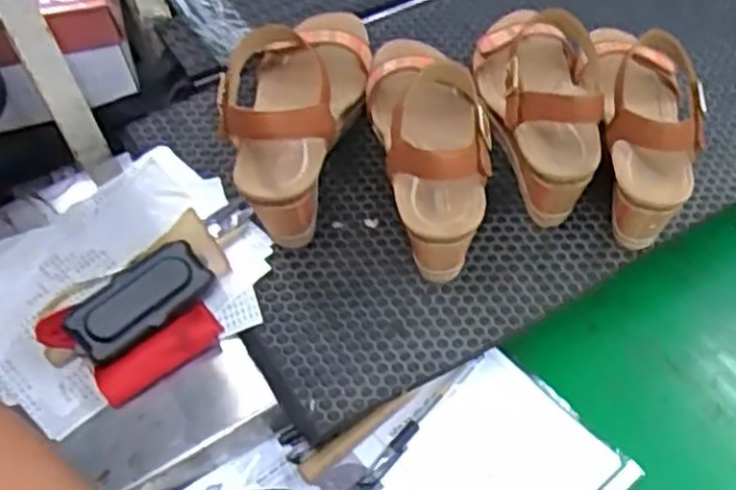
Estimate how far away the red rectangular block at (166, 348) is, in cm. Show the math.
Opposite edges: (100, 393), (217, 320)
Real size ≈ 10.5 cm
Size in pixels = √((217 − 100)² + (393 − 320)²) = 138 px
Focal length ≈ 760 px
Depth = focal length × real size ÷ size in pixels = 760 × 10.5 ÷ 138 = 57.8 cm
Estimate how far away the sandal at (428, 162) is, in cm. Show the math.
Opposite edges: (387, 42), (456, 277)
Real size ≈ 20.0 cm
Size in pixels = √((456 − 387)² + (277 − 42)²) = 245 px
Depth = focal length × real size ÷ size in pixels = 760 × 20.0 ÷ 245 = 62.0 cm
